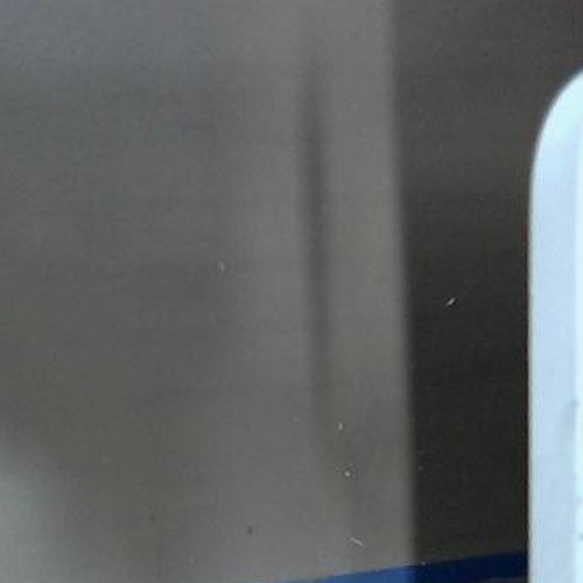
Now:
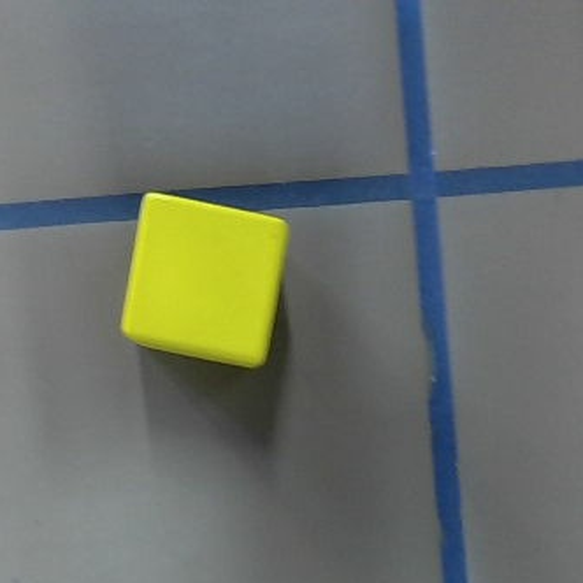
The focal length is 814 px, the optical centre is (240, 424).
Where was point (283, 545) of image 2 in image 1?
out of view
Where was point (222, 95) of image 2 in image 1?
out of view
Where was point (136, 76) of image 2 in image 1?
out of view
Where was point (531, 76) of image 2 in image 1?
out of view
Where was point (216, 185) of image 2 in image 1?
out of view
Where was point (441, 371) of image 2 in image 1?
out of view
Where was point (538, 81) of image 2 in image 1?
out of view
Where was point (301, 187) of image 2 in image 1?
out of view
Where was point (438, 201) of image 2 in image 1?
out of view
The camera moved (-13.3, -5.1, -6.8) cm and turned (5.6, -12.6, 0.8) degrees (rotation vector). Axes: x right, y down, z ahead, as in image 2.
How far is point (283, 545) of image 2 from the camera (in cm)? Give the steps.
Match in image 1: out of view, so can't triangulate
Estimated depth ~ 32.3 cm
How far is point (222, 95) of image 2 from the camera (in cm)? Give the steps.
Match in image 1: out of view, so can't triangulate
Estimated depth ~ 31.5 cm
